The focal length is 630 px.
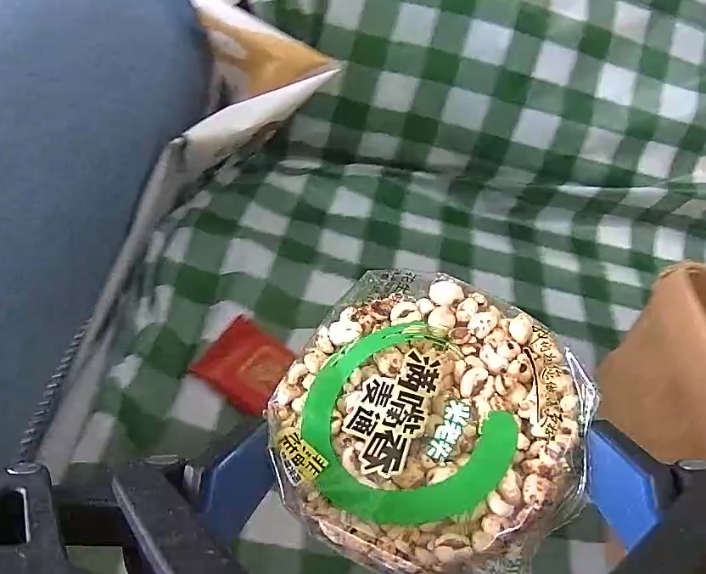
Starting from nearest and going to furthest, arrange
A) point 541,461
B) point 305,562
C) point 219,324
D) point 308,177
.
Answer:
point 541,461 → point 305,562 → point 219,324 → point 308,177

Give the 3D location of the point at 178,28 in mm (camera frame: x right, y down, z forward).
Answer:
(-129, -183, 414)

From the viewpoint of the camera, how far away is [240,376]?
0.356m

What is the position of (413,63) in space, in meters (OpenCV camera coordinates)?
(0.046, -0.179, 0.482)

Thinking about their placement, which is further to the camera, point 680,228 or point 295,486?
point 680,228

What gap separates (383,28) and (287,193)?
0.503 ft

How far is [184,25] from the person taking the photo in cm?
42.0

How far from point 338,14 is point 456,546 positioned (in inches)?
16.96

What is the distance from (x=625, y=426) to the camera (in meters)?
0.341

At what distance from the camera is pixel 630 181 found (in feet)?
1.723

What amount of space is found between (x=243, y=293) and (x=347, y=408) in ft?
0.886

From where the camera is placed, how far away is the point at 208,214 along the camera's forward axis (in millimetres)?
455

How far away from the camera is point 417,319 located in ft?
0.513

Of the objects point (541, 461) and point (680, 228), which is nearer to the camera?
point (541, 461)

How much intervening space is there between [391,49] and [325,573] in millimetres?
381

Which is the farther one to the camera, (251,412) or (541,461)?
(251,412)

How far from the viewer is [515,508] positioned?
0.433 ft

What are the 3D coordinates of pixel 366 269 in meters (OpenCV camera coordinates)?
(0.010, -0.013, 0.471)

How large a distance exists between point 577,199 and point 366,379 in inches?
17.42

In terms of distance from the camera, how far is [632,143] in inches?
19.92

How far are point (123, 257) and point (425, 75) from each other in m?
0.279

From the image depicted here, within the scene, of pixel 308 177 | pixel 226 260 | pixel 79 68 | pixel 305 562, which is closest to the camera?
pixel 305 562

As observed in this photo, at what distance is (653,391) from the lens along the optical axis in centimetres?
31.8
